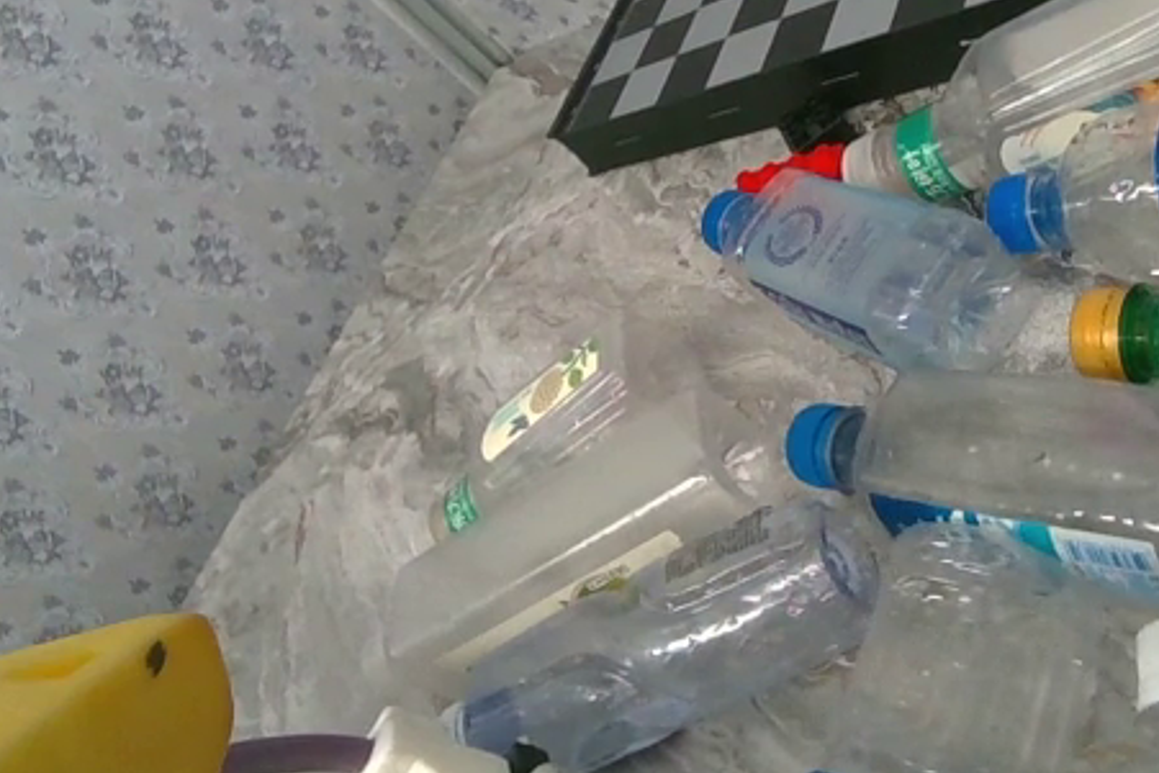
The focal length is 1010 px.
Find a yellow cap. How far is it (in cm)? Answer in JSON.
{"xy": [1093, 327], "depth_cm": 30.4}
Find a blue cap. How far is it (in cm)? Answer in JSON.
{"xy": [821, 466], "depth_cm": 34.7}
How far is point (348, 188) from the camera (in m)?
0.865
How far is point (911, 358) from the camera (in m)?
0.360
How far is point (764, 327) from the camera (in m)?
0.471
